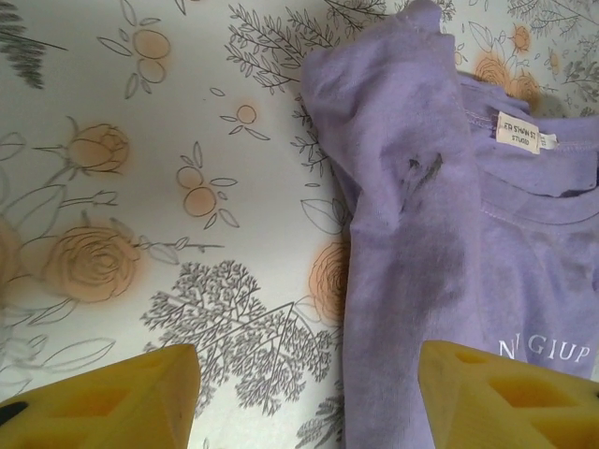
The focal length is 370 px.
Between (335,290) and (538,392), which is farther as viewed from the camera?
(335,290)

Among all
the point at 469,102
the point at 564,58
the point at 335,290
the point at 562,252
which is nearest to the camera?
the point at 335,290

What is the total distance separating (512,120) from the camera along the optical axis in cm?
19.9

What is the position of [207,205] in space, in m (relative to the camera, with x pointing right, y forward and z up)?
(-0.038, 0.144, 0.008)

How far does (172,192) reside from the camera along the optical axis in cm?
13.8

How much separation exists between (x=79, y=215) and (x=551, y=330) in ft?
0.80

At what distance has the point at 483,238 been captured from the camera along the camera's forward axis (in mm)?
192

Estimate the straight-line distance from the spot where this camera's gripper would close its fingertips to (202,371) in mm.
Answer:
66

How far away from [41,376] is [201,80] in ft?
0.39

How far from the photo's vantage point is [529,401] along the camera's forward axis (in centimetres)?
7.2

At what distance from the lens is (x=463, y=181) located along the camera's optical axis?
0.15 meters

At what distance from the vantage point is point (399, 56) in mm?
139

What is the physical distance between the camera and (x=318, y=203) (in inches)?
6.69

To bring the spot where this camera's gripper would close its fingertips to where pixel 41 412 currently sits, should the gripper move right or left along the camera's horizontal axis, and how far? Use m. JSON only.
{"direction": "left", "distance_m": 0.046}

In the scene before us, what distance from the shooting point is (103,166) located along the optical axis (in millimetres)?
127

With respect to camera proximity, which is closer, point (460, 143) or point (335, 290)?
point (460, 143)

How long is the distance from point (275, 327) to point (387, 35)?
0.416 ft

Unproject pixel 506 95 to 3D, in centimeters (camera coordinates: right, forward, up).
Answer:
(12.7, 22.6, 8.1)

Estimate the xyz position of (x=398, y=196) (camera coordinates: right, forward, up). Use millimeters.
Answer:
(40, 153, 12)

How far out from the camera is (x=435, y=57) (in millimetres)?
144

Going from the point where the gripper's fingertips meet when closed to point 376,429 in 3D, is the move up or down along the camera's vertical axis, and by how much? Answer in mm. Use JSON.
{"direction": "down", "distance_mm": 51}

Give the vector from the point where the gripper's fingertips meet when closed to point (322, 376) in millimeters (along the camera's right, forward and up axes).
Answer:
(7, 74, -36)

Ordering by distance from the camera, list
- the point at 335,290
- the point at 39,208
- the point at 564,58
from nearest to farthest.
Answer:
the point at 39,208, the point at 335,290, the point at 564,58

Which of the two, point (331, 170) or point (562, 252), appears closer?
point (331, 170)

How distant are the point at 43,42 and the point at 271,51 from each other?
0.09 metres

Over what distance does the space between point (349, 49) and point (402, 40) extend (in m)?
0.02

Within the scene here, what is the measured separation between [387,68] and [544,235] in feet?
0.49
